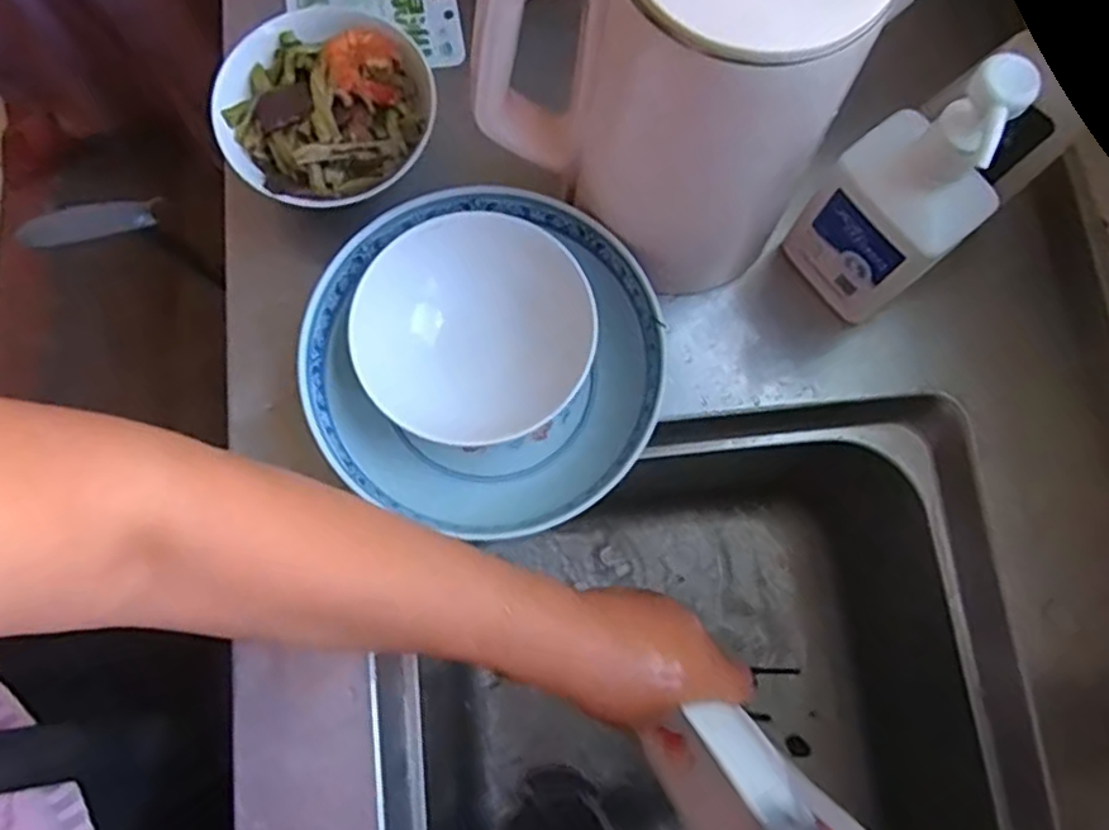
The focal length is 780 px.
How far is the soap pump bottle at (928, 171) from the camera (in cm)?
44.3
